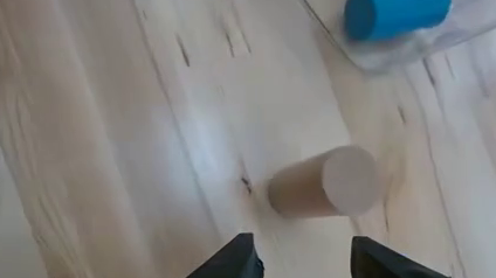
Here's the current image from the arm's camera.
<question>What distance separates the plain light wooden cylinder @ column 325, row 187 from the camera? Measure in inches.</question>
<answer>The camera is 6.2 in from the plain light wooden cylinder @ column 325, row 187.</answer>
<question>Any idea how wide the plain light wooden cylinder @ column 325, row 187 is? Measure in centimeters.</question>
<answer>Just about 2.7 cm.</answer>
